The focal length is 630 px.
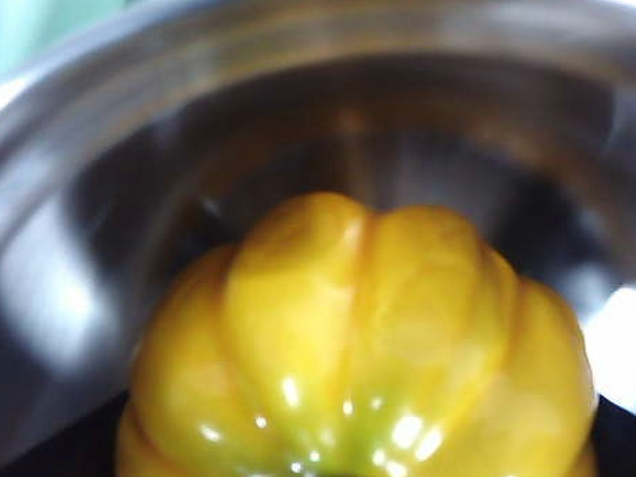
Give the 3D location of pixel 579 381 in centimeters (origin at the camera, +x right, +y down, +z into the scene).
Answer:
(3.7, 2.1, 8.8)

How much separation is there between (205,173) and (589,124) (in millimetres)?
116

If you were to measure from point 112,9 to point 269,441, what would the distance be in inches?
4.55

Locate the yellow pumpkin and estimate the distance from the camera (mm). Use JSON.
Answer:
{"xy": [357, 374], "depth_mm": 81}

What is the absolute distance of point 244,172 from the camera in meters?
0.151

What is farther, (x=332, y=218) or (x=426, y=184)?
(x=426, y=184)

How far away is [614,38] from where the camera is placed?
0.165 m

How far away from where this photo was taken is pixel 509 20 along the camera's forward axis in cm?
11.9

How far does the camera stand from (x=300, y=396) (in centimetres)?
8.0

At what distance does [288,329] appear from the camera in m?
0.083

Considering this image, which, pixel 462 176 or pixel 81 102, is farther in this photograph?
pixel 462 176

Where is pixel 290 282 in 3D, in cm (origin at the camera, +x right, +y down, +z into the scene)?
(-0.4, 0.6, 8.7)

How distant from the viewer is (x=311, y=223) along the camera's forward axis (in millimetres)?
94

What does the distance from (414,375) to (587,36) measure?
0.128 metres

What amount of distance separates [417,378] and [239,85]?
0.078m

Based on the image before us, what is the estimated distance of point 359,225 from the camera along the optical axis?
0.094m

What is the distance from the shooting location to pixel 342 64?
131 mm

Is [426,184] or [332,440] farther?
[426,184]
